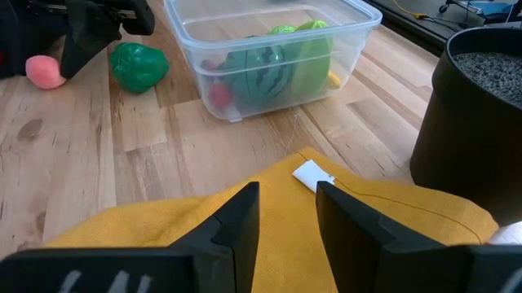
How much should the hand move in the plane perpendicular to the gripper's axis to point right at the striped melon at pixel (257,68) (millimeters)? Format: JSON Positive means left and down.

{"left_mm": 17, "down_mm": -40}

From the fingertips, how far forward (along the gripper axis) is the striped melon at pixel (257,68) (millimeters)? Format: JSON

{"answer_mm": 127}

